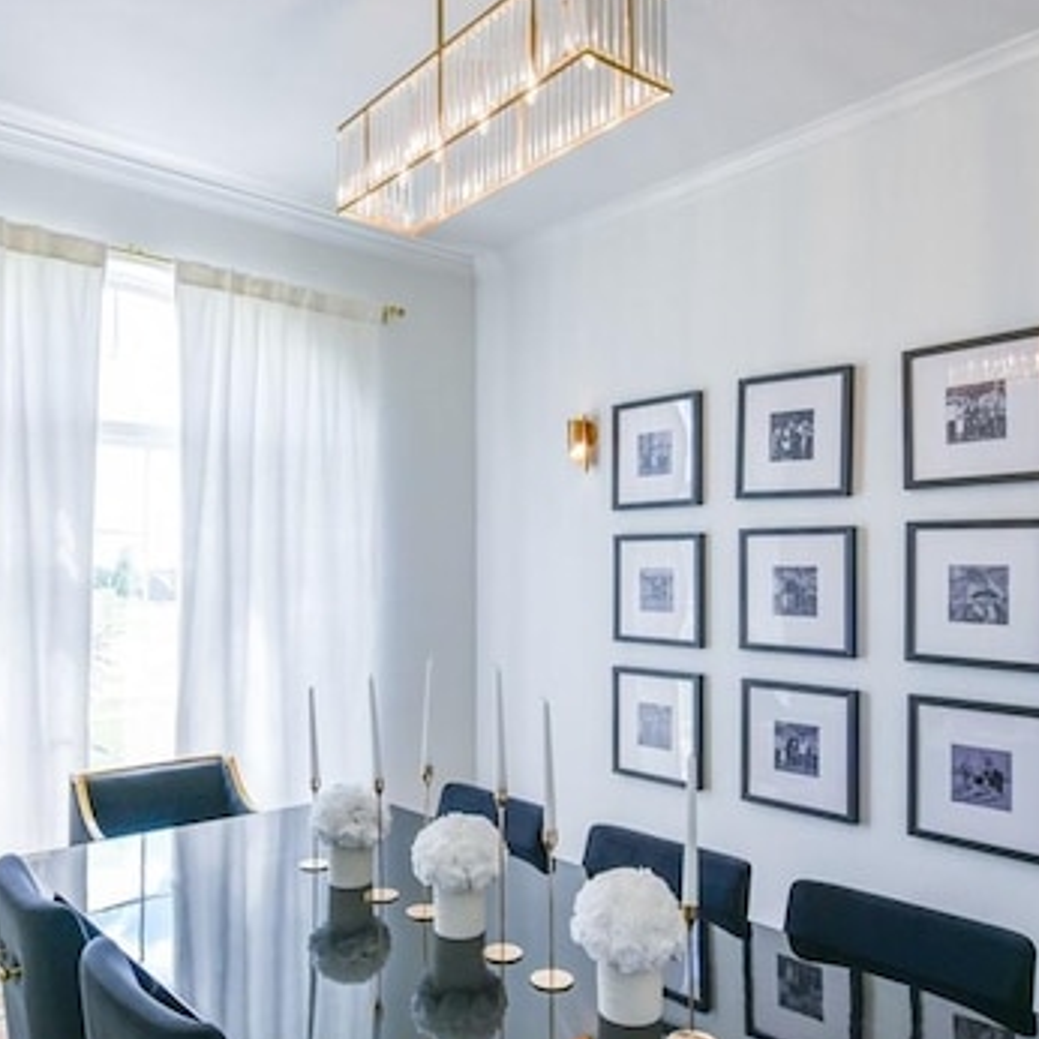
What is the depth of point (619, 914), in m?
1.414
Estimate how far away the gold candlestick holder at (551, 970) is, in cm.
160.9
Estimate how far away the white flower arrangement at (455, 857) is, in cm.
178.4
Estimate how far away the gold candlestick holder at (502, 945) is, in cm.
172.0
